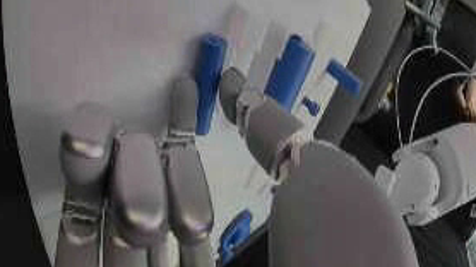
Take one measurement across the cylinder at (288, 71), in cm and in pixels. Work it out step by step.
Physical size ≈ 2.4 cm
Opposite edges: (274, 65), (305, 79)
Size in pixels = √((305 - 274)² + (79 - 65)²) = 34 px
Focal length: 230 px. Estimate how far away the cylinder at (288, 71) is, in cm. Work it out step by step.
Distance from the camera = focal length × physical size / size in pixels = 230 × 2.4 / 34 = 16.2 cm
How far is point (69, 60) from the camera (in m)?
0.08
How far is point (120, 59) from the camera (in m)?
0.10
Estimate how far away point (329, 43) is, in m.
0.22
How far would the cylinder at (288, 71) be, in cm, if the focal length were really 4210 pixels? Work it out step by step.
Distance from the camera = focal length × physical size / size in pixels = 4210 × 2.4 / 34 = 297.2 cm
